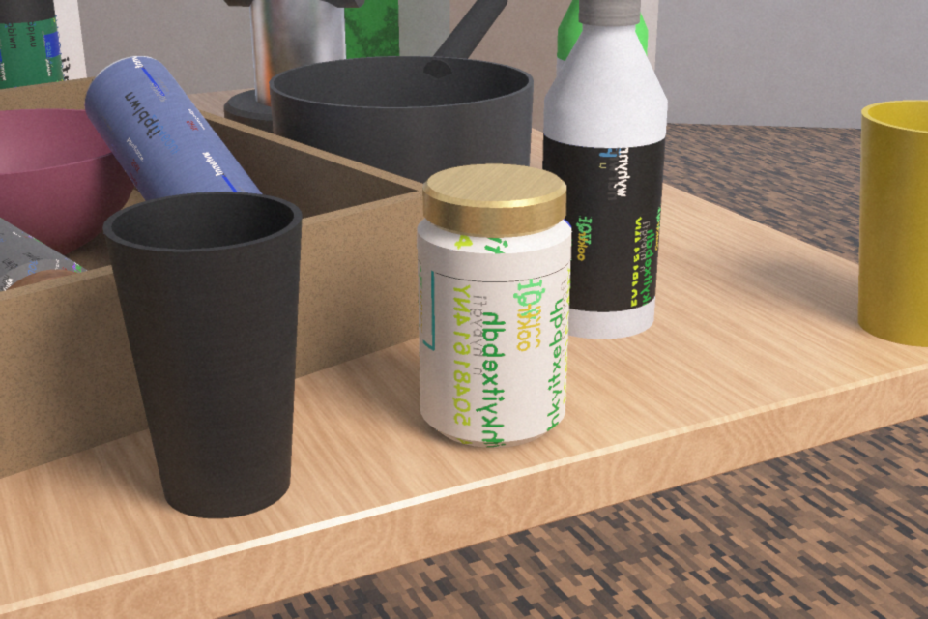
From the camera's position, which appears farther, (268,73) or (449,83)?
(268,73)

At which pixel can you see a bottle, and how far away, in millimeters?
(609, 170), 575 millimeters

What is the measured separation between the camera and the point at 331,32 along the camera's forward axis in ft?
3.101

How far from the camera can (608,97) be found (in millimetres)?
565

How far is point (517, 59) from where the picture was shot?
238.9 centimetres

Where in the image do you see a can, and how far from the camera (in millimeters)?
[159,132], 632 millimeters

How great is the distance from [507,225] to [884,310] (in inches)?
9.60

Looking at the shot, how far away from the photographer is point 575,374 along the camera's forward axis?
0.569m

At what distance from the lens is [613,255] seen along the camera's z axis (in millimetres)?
592

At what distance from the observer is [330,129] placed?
69.5 centimetres

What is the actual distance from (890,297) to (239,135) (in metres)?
0.387

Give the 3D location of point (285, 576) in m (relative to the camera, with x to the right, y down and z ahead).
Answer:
(-0.068, 0.102, 0.447)

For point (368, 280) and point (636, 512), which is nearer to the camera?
point (368, 280)

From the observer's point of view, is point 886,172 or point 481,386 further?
point 886,172

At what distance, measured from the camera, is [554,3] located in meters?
2.226

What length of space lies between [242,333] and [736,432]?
9.34 inches

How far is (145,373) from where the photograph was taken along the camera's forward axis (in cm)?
43.1

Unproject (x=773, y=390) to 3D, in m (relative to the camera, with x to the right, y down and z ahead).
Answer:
(0.146, 0.038, 0.553)

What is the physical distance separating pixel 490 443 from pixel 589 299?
0.133 meters
